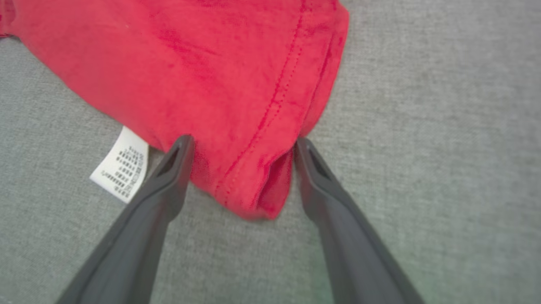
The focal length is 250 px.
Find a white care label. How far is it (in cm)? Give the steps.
Pixel: (119, 174)
Edge pixels: (108, 191), (142, 140)
Size in pixels = √((142 - 108)² + (191 - 140)²) = 61 px
Real size ≈ 2.7 cm
Depth = focal length · real size / size in pixels = 250 · 2.7 / 61 = 11.1 cm
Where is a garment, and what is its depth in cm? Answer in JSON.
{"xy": [188, 34], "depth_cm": 13.7}
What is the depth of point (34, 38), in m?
0.159
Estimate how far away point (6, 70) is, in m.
0.170
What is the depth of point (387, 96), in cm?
10.4
